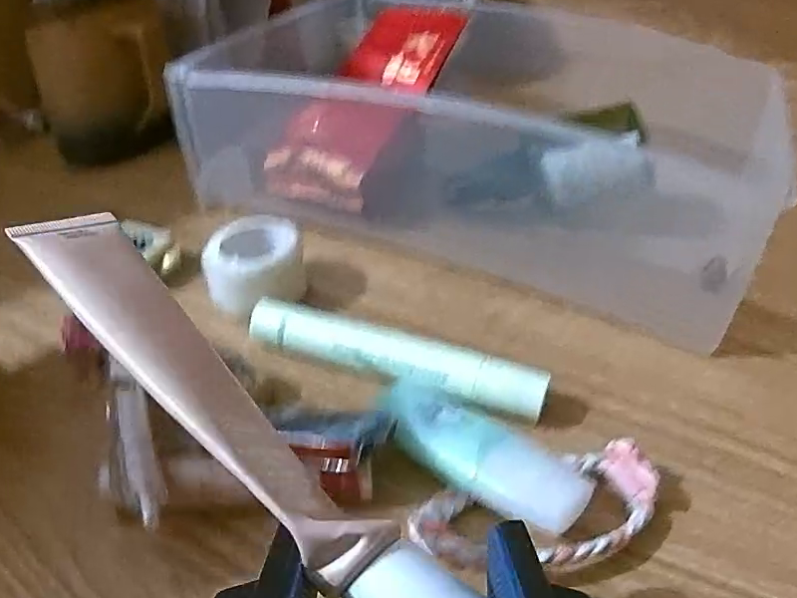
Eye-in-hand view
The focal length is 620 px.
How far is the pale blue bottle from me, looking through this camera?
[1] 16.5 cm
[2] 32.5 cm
1
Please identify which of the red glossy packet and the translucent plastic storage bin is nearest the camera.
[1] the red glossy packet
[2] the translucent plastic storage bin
2
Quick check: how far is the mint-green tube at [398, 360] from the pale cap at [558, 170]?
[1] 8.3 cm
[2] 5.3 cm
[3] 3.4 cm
1
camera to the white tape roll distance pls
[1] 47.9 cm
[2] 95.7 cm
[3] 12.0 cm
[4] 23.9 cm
4
